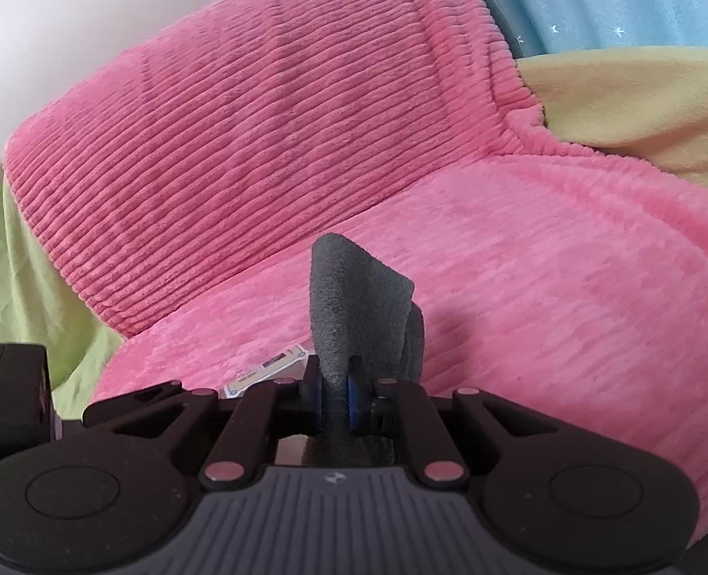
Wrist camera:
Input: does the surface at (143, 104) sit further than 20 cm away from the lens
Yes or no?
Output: yes
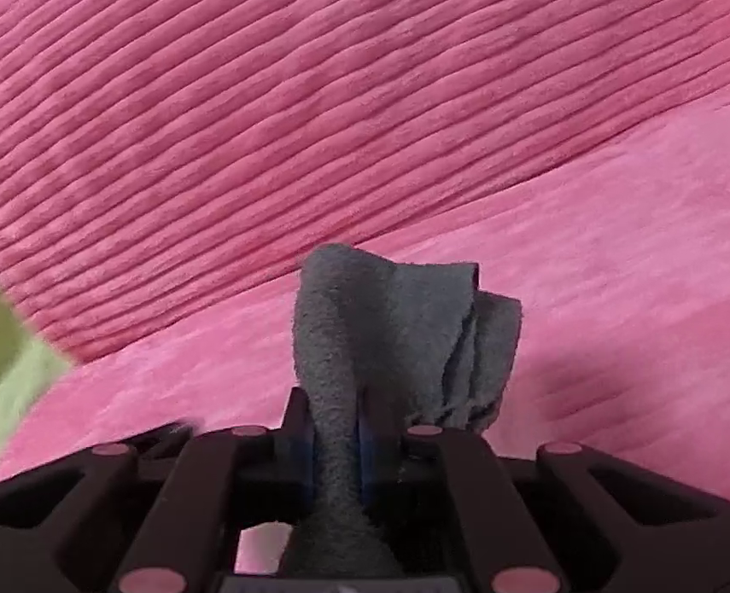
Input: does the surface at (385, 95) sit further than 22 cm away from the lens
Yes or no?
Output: yes
